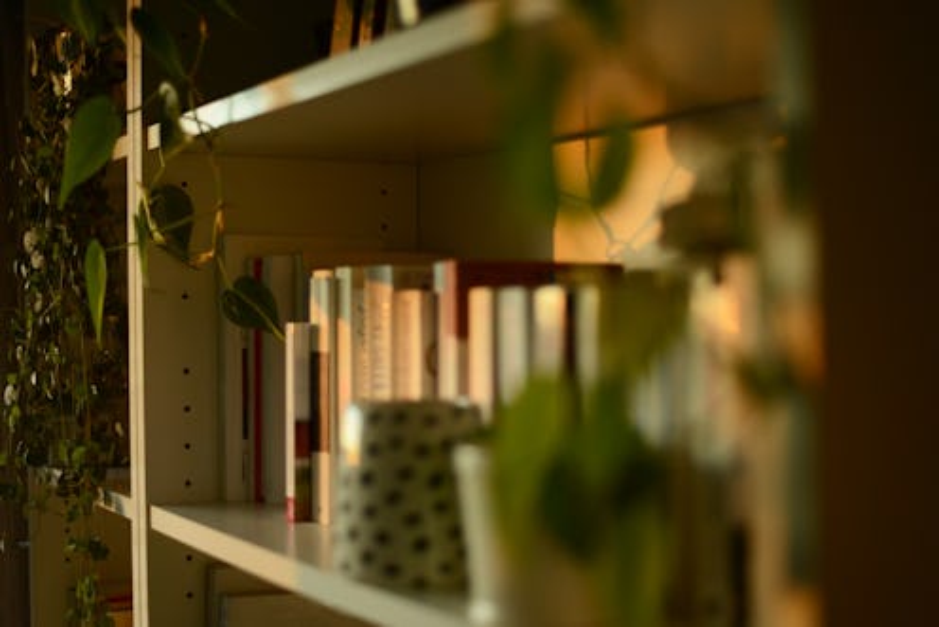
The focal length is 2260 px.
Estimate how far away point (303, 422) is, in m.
1.93
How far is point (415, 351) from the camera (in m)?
1.78
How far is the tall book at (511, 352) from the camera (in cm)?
160.0
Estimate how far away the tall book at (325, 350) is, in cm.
190.8
